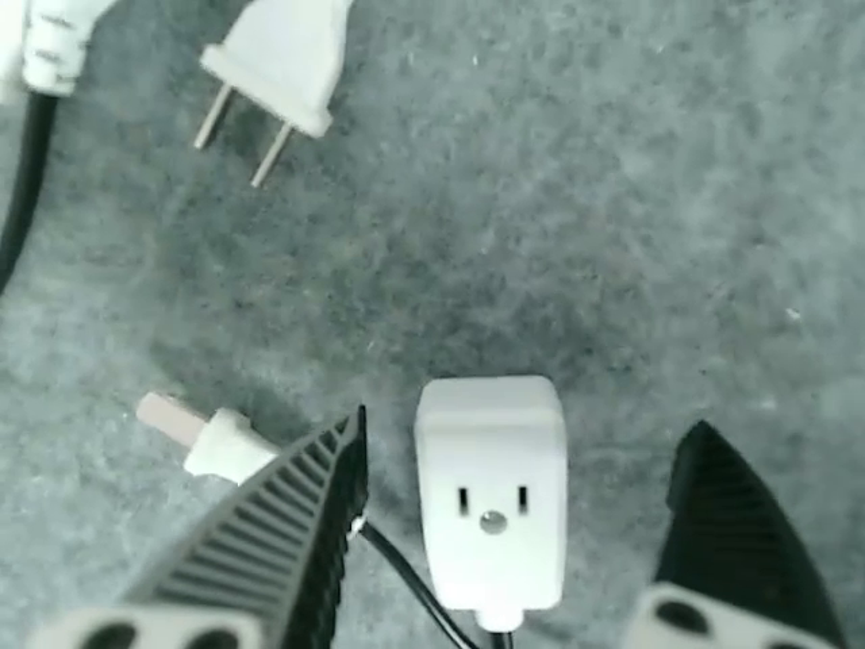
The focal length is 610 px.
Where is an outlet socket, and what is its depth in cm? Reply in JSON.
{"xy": [489, 494], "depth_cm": 11.5}
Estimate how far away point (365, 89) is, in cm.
11.3
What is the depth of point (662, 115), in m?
0.11
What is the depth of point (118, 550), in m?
0.16
